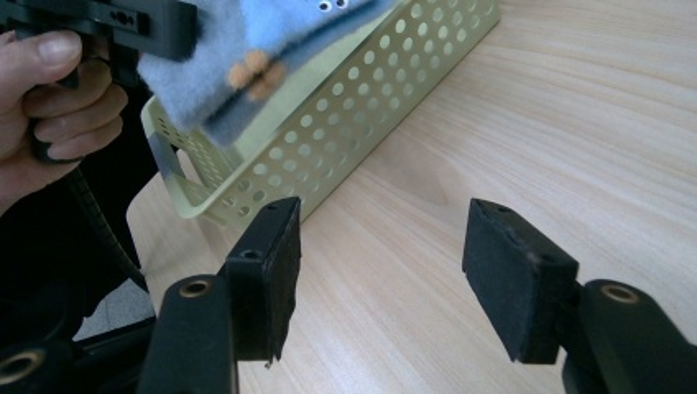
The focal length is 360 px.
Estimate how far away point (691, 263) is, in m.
0.162
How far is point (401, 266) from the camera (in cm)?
23.1
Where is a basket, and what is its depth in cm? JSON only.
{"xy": [357, 89], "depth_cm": 24.7}
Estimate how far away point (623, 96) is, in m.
0.214
